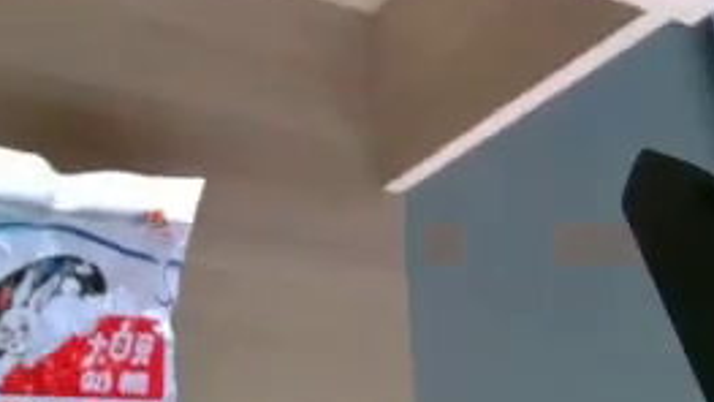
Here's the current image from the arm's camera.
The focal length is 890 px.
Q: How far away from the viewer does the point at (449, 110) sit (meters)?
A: The point at (449, 110) sits about 0.601 m away.
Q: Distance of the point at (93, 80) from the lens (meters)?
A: That's 0.528 m.
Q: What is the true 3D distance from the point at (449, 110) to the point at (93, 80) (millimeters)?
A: Close to 231 mm.
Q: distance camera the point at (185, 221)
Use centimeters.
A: Roughly 50.4 cm from the viewpoint.
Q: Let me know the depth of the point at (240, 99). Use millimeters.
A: It's 585 mm away.
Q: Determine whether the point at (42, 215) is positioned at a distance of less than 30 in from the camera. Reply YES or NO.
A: YES
